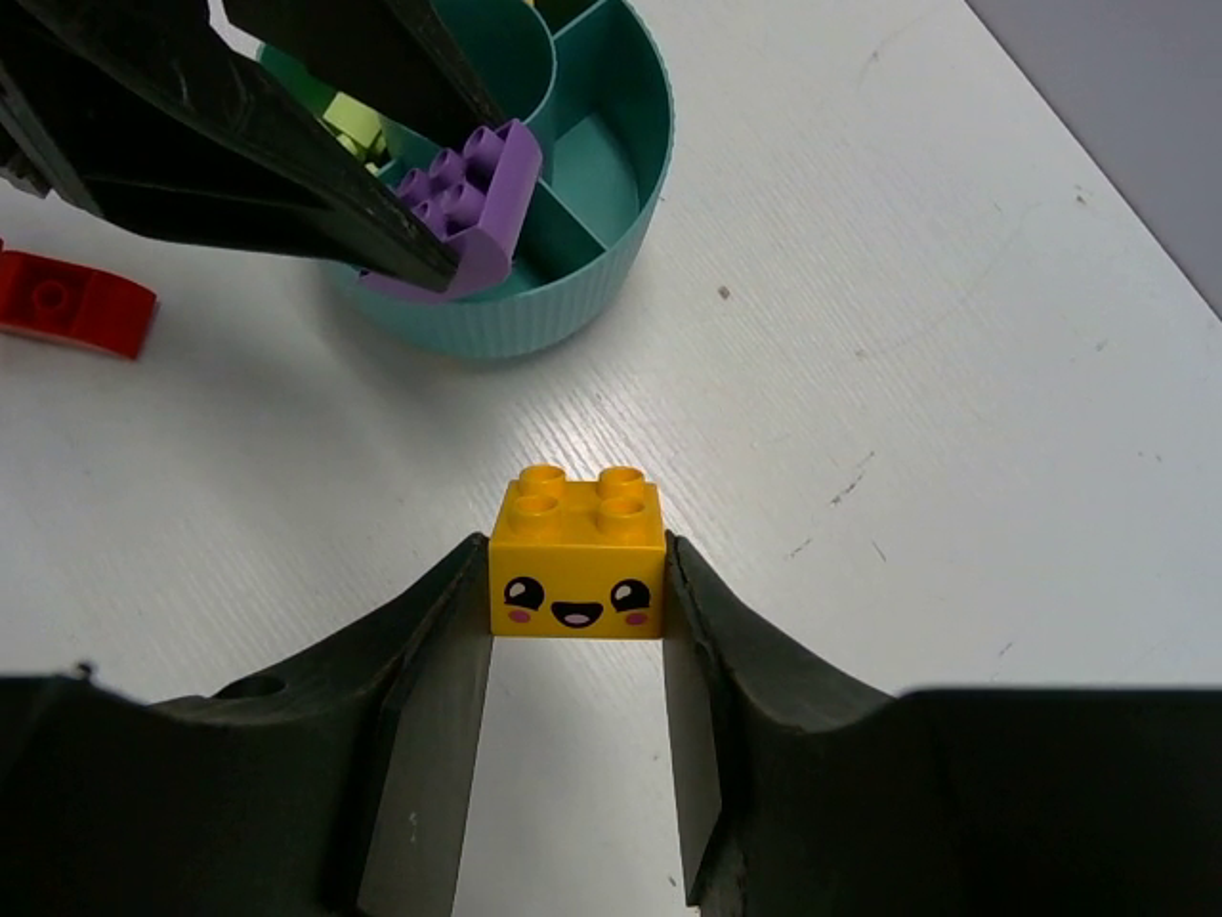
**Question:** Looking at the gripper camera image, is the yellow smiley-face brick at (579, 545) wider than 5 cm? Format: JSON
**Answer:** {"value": false}

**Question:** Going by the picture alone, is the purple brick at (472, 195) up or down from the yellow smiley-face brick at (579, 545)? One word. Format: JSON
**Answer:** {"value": "up"}

